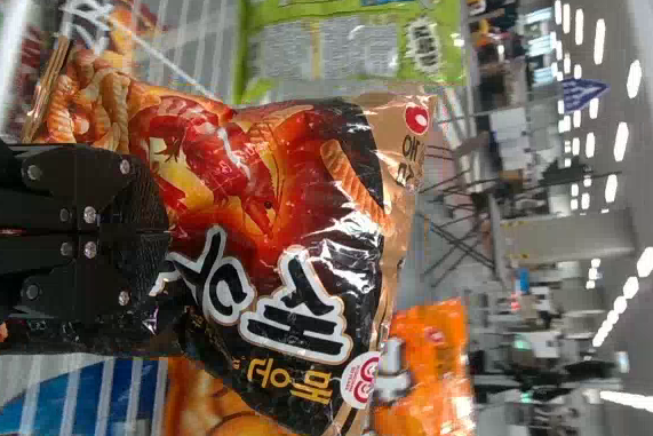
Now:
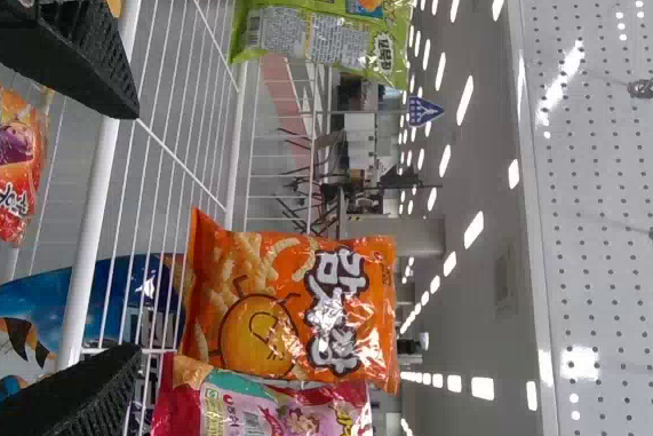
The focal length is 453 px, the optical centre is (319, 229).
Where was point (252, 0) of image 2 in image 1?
[249, 26]
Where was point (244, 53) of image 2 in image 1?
[249, 89]
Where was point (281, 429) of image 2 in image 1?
out of view
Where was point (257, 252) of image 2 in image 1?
hidden
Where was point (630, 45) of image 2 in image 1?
out of view
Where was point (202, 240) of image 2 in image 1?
hidden
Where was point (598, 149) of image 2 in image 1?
out of view
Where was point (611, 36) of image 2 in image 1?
out of view
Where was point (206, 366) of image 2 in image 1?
out of view
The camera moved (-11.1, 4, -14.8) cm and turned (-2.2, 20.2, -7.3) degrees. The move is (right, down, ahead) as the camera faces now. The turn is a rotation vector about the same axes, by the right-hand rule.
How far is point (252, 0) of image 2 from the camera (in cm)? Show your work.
Match in image 1: (249, 26)
Lens distortion: small
With the camera's turn undone = (249, 26) rotated by (2.2, -20.2, 7.3) degrees = (99, -41)
Shift in x = 99 - 252 = -153 px
Pixels from centre = 99 - 319 = -220 px
Depth = (focal length * move right - pixels from centre * move ahead) / shift = (453 * (-11.1) - (-220) * (-14.8)) / (-153) = (-5028.3 - 3256) / (-153) = -8284.3 / (-153) = 54.1 cm
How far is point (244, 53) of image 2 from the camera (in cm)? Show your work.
Match in image 1: (249, 89)
Lens distortion: small
With the camera's turn undone = (249, 89) rotated by (2.2, -20.2, 7.3) degrees = (90, 31)
Shift in x = 90 - 244 = -154 px
Pixels from centre = 90 - 319 = -229 px
Depth = (focal length * move right - pixels from centre * move ahead) / shift = (453 * (-11.1) - (-229) * (-14.8)) / (-154) = (-5028.3 - 3389.2) / (-154) = -8417.5 / (-154) = 54.7 cm
